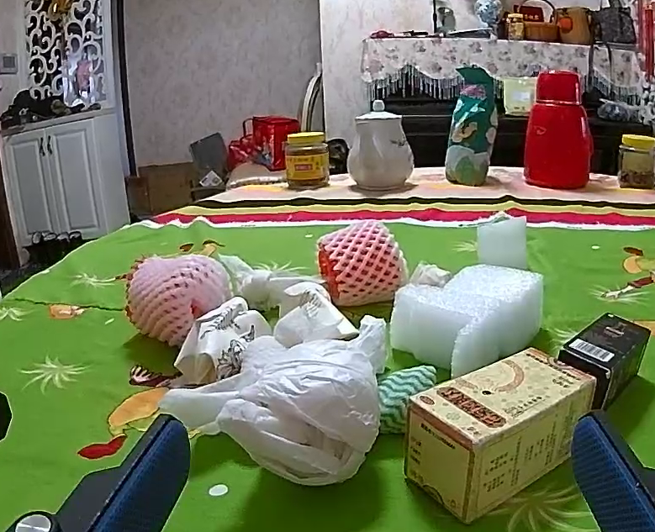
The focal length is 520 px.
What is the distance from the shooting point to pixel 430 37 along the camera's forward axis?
2.472 metres

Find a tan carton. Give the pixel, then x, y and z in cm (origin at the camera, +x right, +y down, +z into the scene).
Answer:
(496, 429), at (7.6, 7.5, 21.8)

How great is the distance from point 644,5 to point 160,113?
3719 millimetres

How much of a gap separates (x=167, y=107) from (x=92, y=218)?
1353 mm

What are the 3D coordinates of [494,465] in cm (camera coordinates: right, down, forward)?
(7.7, 9.4, 22.2)

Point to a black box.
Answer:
(605, 350)

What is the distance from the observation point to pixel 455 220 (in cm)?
74.2

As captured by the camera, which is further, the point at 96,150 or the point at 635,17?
the point at 96,150

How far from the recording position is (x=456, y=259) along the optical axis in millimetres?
596

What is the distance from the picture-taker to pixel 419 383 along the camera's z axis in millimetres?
296

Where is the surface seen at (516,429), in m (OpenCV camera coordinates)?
(0.088, 0.077, 0.223)

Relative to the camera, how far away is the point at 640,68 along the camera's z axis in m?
2.350

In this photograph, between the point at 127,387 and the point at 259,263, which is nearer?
the point at 127,387

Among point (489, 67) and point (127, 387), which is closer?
point (127, 387)

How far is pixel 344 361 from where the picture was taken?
0.266 meters

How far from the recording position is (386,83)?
2.541 m

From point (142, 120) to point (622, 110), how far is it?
3.709 m

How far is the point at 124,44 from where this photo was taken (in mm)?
4001

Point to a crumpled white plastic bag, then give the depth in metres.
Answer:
(308, 413), 0.241 metres

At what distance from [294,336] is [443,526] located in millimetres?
158
